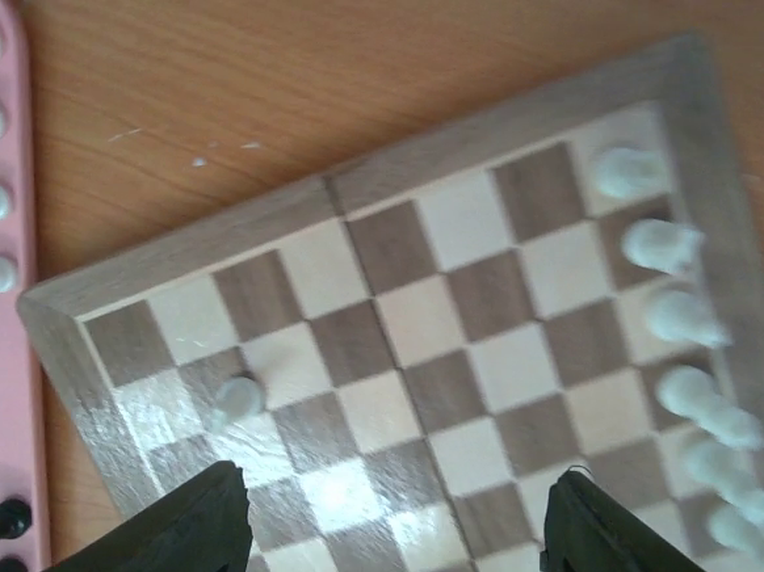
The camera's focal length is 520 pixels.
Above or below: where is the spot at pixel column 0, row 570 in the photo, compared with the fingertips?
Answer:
Below.
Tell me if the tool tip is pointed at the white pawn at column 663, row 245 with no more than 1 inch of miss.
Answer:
Nope.
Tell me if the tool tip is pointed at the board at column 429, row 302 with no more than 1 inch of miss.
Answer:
Yep.
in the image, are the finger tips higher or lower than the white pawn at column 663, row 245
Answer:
Lower.
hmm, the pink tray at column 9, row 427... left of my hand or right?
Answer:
Left.
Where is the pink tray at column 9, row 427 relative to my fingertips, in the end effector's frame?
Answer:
192 mm to the left; 85 mm down; 124 mm forward.
